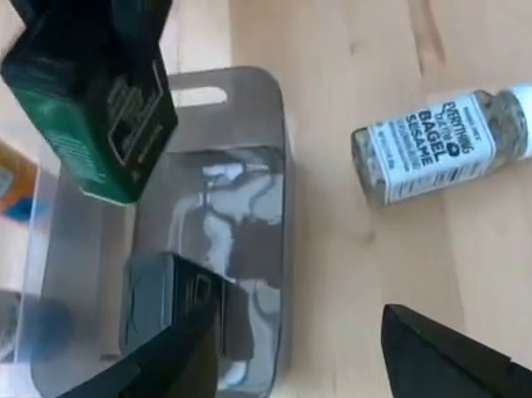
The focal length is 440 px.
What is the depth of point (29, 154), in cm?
38.7
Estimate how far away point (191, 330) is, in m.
0.087
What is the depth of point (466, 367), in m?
0.071
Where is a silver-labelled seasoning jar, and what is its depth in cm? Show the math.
Location: (423, 151)
Opposite edges: (439, 104), (465, 180)
Apparent span = √((465 - 439)² + (180 - 104)²) = 80 px
Physical span ≈ 5.0 cm
Depth = focal length · physical span / apparent span = 440 · 5.0 / 80 = 27.5 cm
